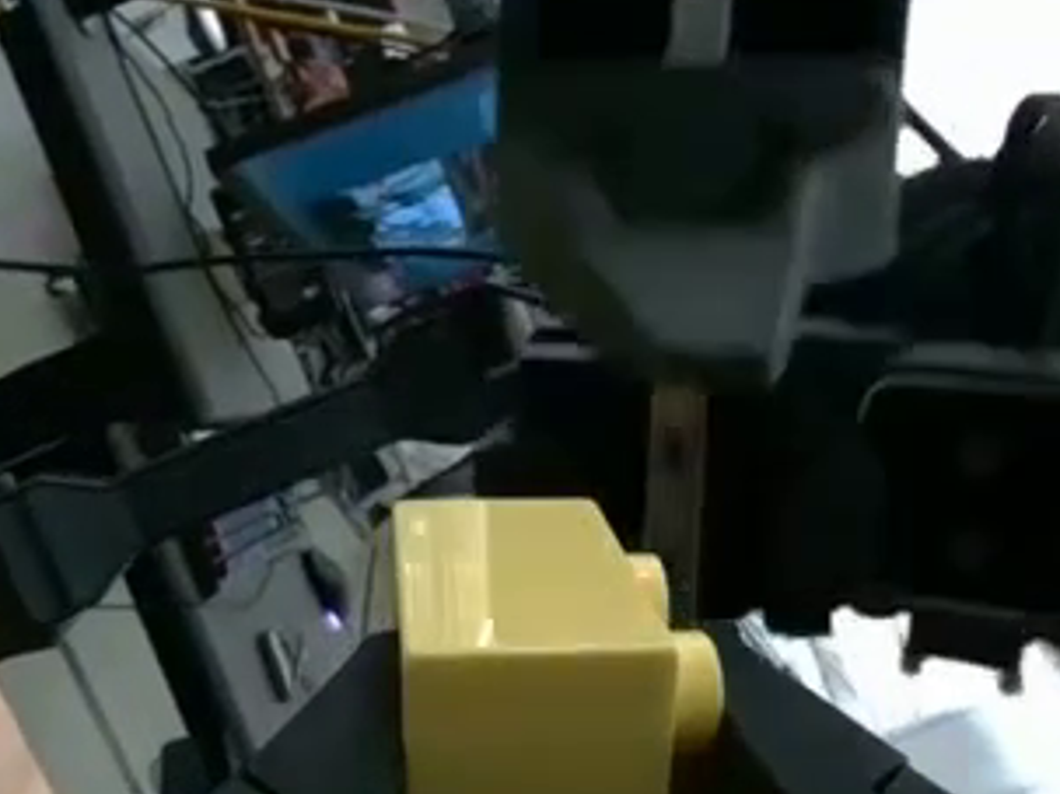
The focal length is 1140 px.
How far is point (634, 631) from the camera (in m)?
0.080
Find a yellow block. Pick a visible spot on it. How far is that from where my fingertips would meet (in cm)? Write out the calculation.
Where the fingertips would meet: at (524, 674), depth ≈ 11.0 cm
Yellow block: at (523, 753), depth ≈ 7.9 cm
Ahead = object depth - fingertip depth = 7.9 - 11.0 = -3.1 cm
Right of the fingertips ≈ -0.3 cm
Down from the fingertips ≈ 0.0 cm
Distance = √(ahead² + right² + down²) = √((-3.1)² + (-0.3)² + 0.0²) = 3.1 cm
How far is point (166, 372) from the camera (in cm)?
102.8
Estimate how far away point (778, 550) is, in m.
0.205
